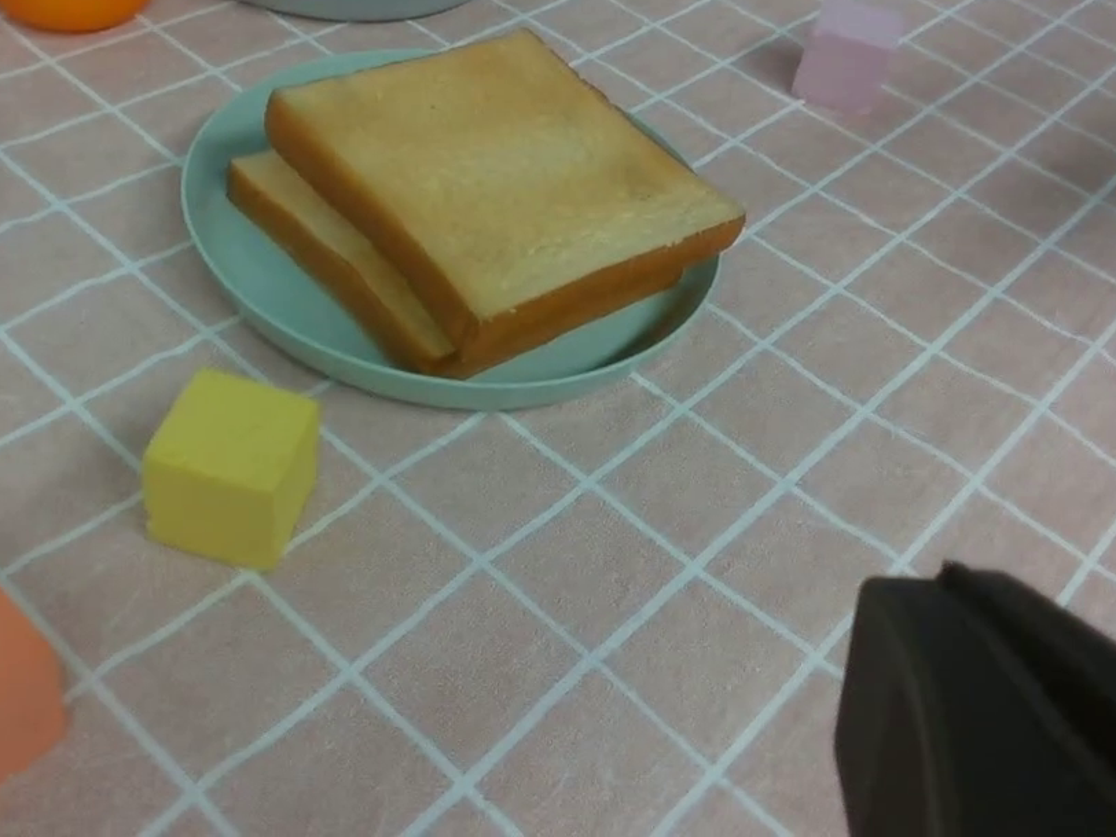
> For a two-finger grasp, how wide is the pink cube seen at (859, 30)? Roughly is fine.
My estimate is 4 cm.
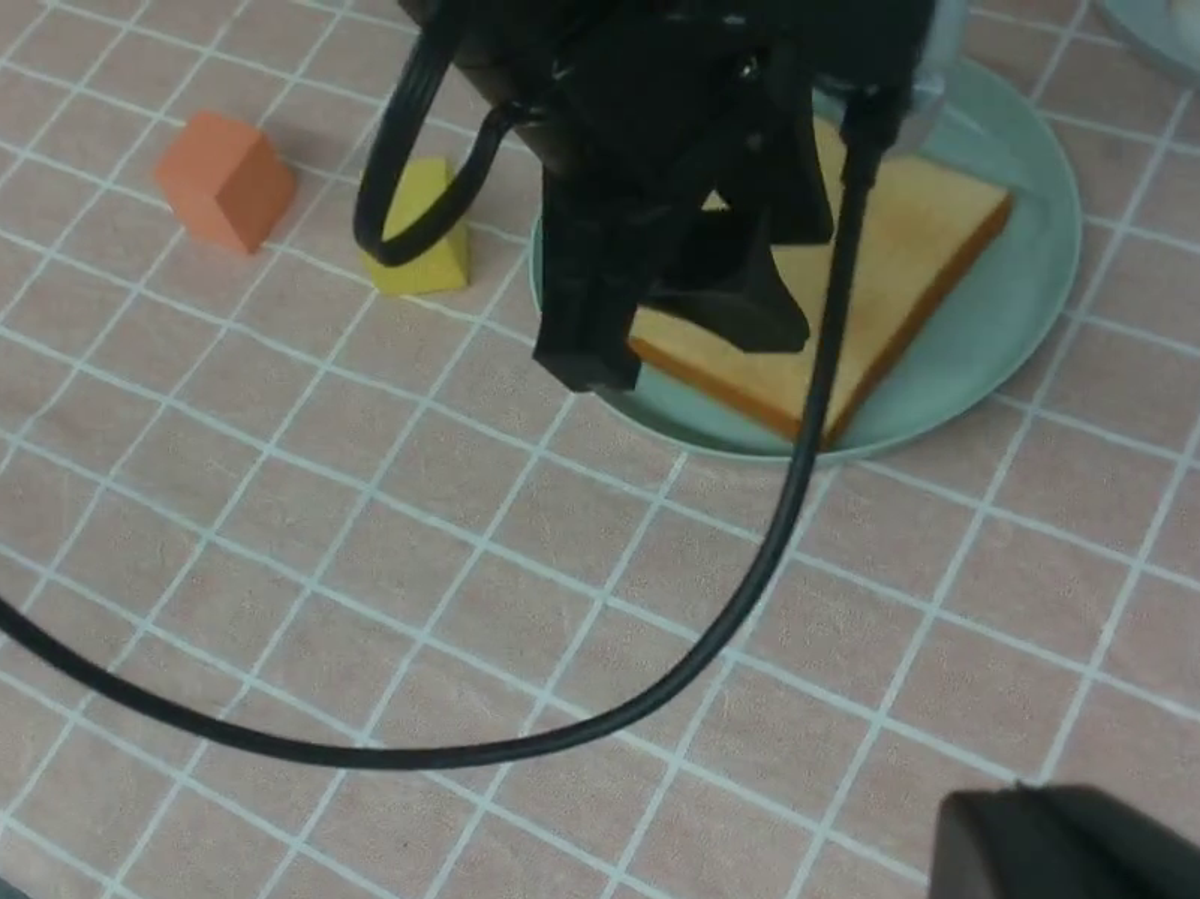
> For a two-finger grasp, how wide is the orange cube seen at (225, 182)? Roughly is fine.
My estimate is 5 cm.
